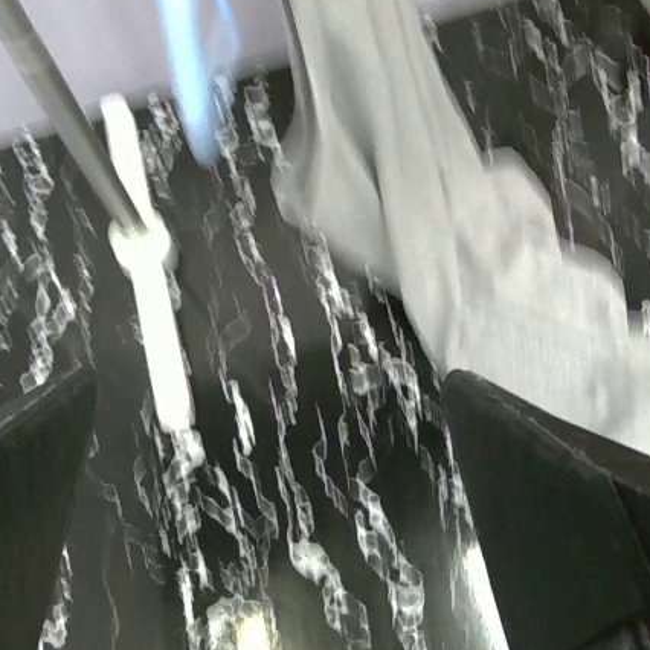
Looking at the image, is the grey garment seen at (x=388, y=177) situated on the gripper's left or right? It's right for the grey garment seen at (x=388, y=177).
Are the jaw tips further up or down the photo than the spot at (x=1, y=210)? The jaw tips are further down in the photo.
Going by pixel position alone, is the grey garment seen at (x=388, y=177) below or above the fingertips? In the image, the grey garment seen at (x=388, y=177) is above the fingertips.
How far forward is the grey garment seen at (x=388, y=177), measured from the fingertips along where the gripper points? Close to 22.1 cm.
